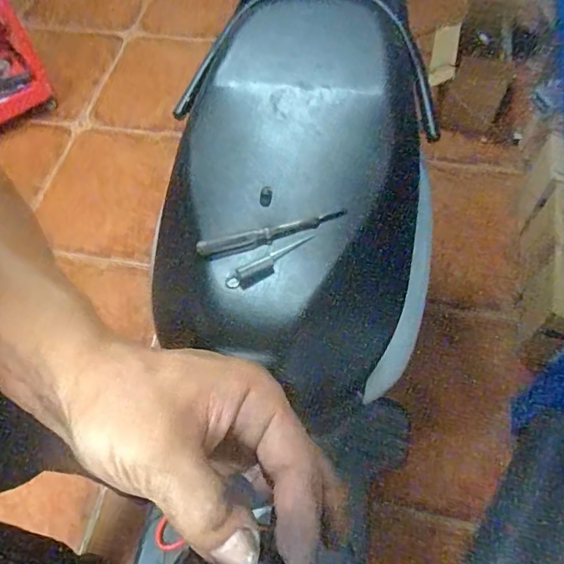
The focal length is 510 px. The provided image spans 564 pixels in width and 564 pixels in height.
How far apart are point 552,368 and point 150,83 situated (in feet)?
4.731

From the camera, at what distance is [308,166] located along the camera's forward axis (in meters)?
0.604

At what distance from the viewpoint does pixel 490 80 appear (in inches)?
61.43

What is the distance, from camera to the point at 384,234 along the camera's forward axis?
1.851ft

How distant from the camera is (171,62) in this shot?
1.713 meters

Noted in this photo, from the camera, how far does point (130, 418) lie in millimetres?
190

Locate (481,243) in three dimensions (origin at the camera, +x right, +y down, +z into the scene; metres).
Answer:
(0.542, -0.104, 1.400)

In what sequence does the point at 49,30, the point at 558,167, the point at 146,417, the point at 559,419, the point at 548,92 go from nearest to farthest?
the point at 146,417, the point at 559,419, the point at 558,167, the point at 548,92, the point at 49,30

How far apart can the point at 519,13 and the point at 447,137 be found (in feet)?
1.958

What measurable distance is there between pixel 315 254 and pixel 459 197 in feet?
3.570

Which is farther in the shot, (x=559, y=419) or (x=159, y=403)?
(x=559, y=419)

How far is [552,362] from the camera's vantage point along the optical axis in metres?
1.104

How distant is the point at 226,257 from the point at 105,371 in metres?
0.358

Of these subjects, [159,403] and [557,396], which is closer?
[159,403]

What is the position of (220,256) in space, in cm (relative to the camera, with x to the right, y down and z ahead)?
(-6.7, -2.8, 55.9)

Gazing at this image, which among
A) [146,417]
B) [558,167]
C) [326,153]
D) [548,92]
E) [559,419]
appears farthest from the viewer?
[548,92]

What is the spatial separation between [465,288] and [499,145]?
1.569 feet

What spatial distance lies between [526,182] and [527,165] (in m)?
0.122

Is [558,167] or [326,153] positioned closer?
[326,153]

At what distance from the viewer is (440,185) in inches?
60.18

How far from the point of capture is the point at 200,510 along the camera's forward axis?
0.178 metres

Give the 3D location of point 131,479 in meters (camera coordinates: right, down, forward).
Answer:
(-0.054, 0.071, 0.184)

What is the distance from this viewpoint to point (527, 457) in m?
1.082
